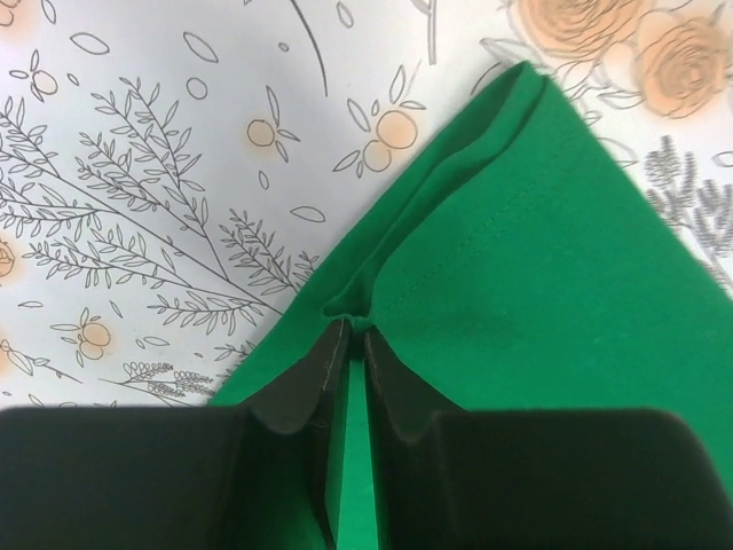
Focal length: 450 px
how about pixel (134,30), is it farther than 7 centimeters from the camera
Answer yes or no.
yes
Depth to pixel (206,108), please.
13.7 centimeters
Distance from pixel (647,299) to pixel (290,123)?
13.8 centimeters
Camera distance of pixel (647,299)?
16.0 centimeters
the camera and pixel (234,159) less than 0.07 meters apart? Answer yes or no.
no
